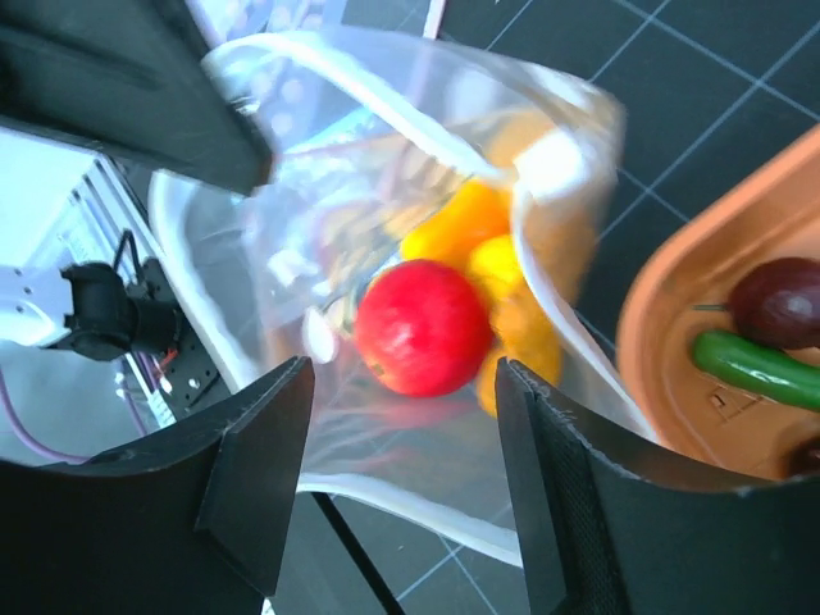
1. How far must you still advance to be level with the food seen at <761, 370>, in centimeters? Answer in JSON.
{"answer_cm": 8.4}
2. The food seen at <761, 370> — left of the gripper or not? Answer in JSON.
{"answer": false}
